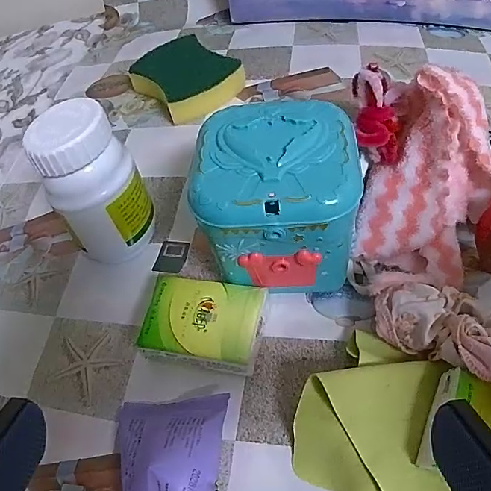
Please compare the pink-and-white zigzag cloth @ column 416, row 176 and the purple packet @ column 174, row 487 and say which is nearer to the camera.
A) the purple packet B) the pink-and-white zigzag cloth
A)
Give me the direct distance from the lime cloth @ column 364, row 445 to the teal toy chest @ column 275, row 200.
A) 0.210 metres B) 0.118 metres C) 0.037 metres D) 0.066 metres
B)
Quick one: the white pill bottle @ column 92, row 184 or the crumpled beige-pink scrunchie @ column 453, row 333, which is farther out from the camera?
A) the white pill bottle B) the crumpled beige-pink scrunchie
A)
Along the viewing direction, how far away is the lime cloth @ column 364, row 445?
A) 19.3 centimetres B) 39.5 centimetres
A)
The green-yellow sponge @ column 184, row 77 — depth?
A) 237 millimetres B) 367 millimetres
B)
